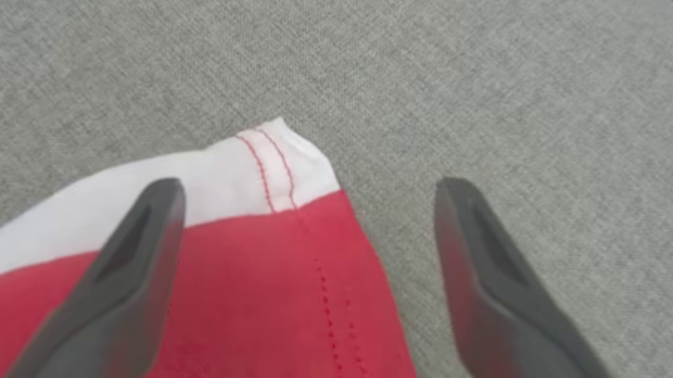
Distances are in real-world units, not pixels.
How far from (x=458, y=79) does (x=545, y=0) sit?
47mm

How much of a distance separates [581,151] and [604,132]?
11 millimetres

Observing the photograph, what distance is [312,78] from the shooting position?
0.167 meters

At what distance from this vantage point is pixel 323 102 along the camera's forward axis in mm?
165

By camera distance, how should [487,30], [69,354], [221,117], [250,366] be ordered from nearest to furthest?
[69,354] → [250,366] → [221,117] → [487,30]

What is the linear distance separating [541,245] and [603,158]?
0.035m

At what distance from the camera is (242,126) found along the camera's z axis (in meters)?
0.158

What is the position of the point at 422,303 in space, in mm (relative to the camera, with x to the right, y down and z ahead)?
(20, 27, 150)

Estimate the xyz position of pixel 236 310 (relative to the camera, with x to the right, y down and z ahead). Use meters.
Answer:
(-0.022, 0.026, 0.136)

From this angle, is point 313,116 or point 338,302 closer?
point 338,302

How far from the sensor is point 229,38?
0.168 meters

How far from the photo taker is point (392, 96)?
170 millimetres

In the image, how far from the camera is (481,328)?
0.085 meters

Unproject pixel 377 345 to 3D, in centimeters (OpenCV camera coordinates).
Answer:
(0.9, 3.4, 13.8)

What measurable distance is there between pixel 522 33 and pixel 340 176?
78 mm

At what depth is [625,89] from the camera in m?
0.187

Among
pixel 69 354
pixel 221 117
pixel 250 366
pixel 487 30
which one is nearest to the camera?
pixel 69 354

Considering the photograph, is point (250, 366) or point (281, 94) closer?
point (250, 366)

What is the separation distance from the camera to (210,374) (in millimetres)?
131

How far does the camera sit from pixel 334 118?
16.4cm

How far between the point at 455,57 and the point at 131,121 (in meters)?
0.093

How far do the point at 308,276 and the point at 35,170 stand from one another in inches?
2.79

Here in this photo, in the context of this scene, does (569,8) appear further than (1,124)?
Yes
